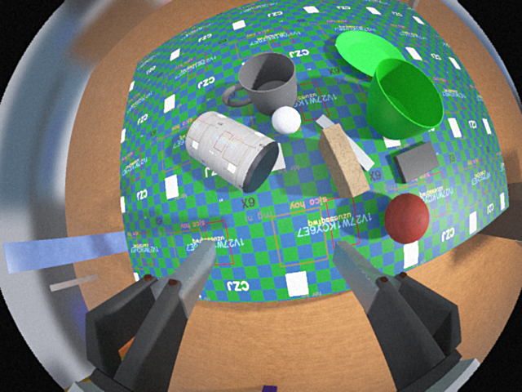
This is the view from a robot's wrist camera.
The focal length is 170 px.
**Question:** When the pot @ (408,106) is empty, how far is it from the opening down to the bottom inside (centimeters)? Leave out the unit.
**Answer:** 7.8

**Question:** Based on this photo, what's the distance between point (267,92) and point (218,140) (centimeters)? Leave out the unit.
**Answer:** 8.4

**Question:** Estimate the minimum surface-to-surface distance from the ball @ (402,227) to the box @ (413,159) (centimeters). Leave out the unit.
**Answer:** 2.2

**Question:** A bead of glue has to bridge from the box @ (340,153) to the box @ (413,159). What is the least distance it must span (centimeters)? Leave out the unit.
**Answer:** 8.3

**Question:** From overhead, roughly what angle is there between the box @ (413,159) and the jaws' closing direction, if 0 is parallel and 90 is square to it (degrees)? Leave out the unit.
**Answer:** 22

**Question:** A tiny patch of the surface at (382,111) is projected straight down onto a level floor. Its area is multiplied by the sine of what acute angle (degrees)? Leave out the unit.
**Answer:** 5

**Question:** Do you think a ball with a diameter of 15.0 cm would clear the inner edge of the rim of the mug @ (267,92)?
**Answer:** no

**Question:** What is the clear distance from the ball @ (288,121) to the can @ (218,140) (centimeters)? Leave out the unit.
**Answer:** 2.1

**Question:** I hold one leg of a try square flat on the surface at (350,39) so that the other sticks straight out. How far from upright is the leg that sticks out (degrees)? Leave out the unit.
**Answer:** 29

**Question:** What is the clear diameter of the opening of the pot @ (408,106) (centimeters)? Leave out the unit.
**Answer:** 10.5

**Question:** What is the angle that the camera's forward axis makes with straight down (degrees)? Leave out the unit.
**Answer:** 14

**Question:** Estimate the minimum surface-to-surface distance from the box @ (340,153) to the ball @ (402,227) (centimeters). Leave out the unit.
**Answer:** 4.4

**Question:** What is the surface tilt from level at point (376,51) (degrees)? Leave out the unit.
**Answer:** 1

